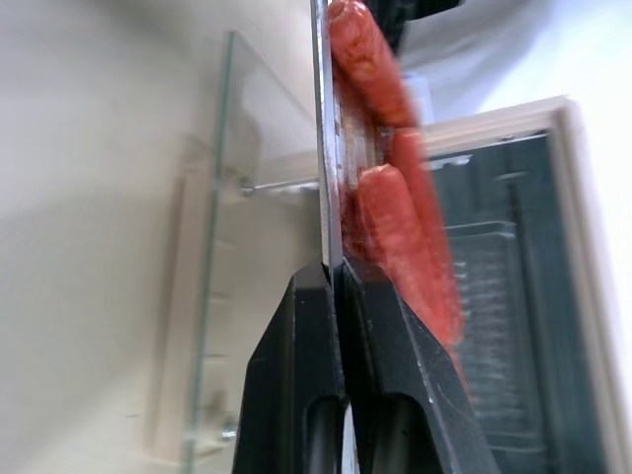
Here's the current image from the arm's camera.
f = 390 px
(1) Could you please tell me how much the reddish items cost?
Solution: Sorry, the photo can't show that.
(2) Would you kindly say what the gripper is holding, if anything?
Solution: A thin, shiny flat piece, seen edge-on.
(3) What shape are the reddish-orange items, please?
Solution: They are long and roughly cylindrical, with rounded ends.
(4) Estimate the camera's range to the spot at pixel (34, 39). Answer in centimetres.
Solution: 14.8 centimeters
(5) Is the lowered door at pixel (212, 247) less than 30 centimeters out from the lens? Answer yes or no.
Solution: yes
(6) please estimate depth for the spot at pixel (437, 221)
Answer in centimetres.
Solution: 16.8 centimeters
(7) In this photo, does the spot at pixel (325, 183) lie less than 17 centimeters from the point the shot was taken from? Answer yes or no.
Solution: yes
